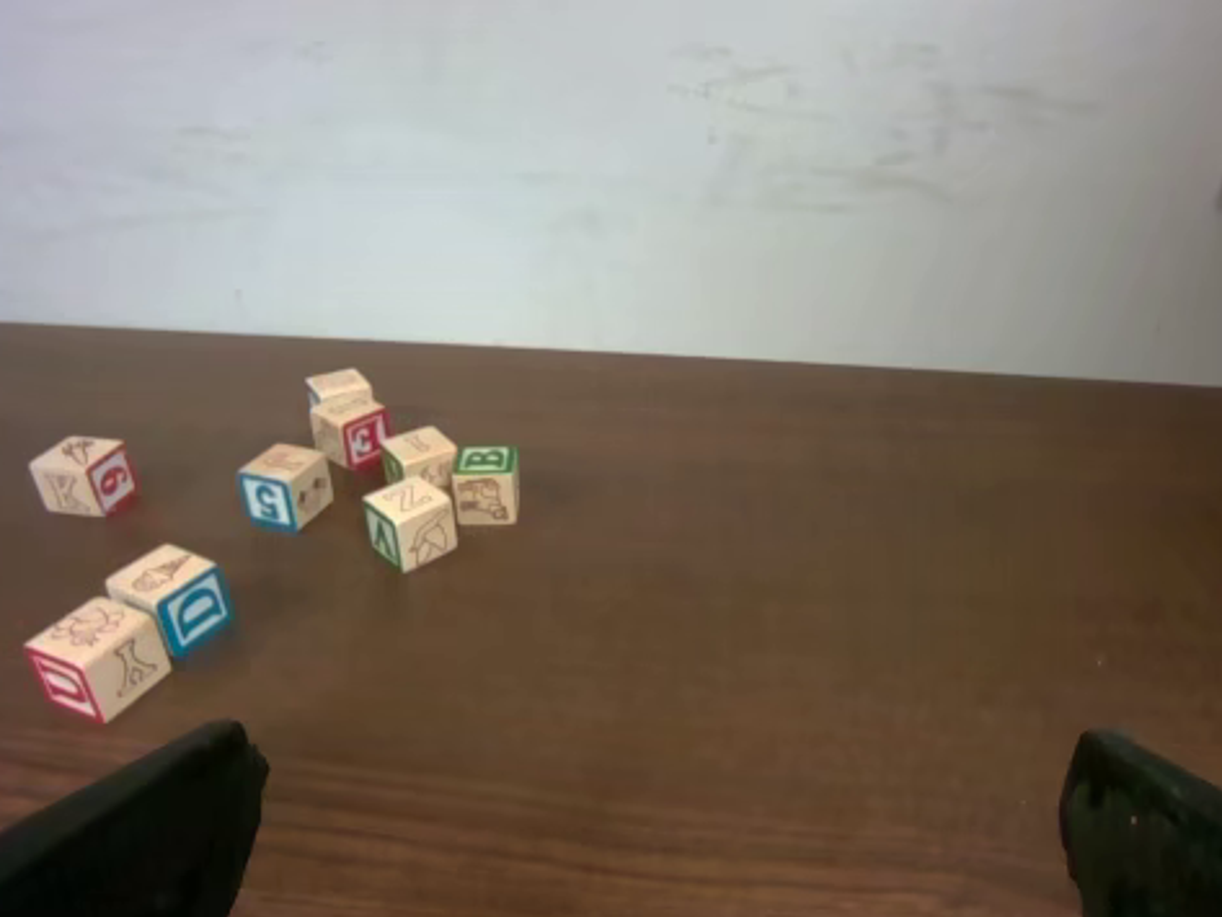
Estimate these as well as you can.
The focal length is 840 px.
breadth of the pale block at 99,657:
4.5 centimeters
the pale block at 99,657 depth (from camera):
29.9 centimeters
